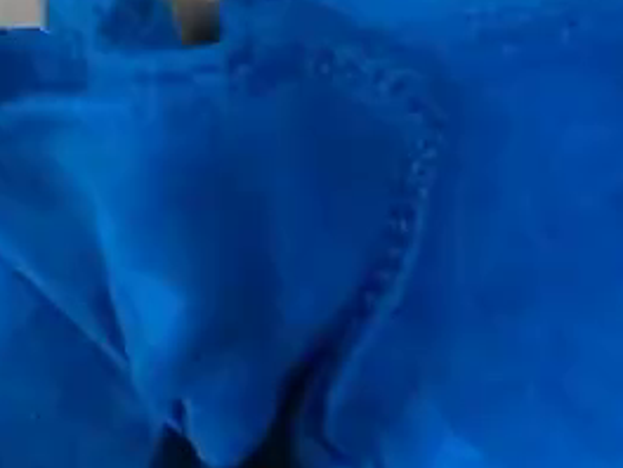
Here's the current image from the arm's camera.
(1) Range to the dishcloth at (466, 275)?
Solution: 14.9 centimetres
(2) Give me the depth of pixel (605, 301).
Solution: 14.9 centimetres
(3) Say the depth of pixel (553, 457).
Solution: 15.5 centimetres
(4) What's the length of the vector from pixel (503, 322) to the dishcloth at (466, 275)?
Solution: 1.0 centimetres
(5) Between pixel (605, 301) and pixel (553, 457), how far is it?
Solution: 2.8 centimetres
(6) Tell me the distance between the camera and pixel (525, 251).
Solution: 14.8 centimetres
